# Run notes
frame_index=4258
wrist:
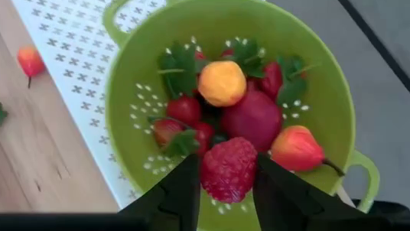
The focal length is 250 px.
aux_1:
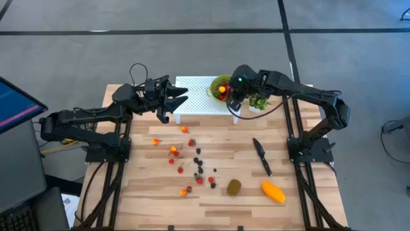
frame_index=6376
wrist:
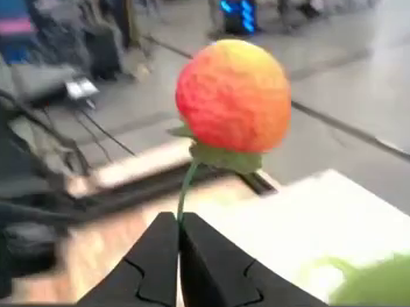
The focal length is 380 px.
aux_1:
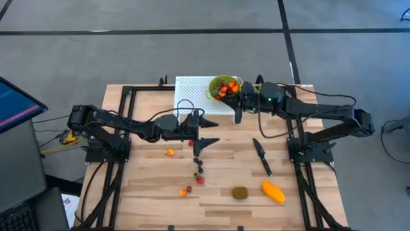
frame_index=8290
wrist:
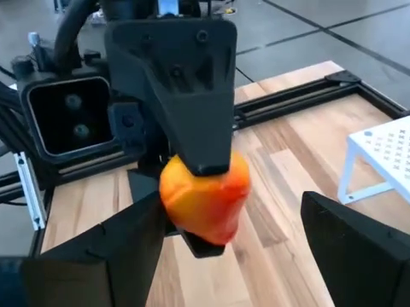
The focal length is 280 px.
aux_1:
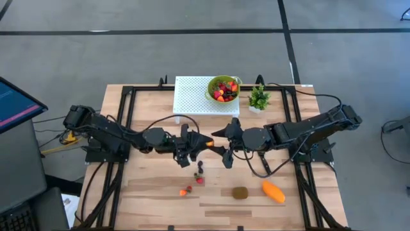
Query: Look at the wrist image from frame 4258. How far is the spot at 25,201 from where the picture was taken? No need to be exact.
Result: 29 cm
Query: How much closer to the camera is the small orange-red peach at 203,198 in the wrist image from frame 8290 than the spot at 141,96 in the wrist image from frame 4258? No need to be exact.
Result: 9 cm
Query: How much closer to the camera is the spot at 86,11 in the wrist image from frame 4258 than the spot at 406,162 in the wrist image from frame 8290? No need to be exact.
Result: 9 cm
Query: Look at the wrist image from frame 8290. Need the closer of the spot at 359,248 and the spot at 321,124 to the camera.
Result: The spot at 359,248
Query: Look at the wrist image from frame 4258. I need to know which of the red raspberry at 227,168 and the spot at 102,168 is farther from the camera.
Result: The spot at 102,168
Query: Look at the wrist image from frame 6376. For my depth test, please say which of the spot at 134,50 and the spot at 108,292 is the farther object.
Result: The spot at 134,50
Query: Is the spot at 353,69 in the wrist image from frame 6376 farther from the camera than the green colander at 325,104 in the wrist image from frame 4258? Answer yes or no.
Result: Yes
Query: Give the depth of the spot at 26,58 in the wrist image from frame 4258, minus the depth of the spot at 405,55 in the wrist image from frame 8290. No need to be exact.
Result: -198 cm
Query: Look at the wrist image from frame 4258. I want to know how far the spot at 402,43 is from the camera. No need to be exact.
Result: 157 cm
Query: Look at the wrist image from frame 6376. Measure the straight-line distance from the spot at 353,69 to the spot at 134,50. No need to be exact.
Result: 247 cm
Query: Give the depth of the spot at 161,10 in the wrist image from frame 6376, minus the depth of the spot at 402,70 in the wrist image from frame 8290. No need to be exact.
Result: 405 cm
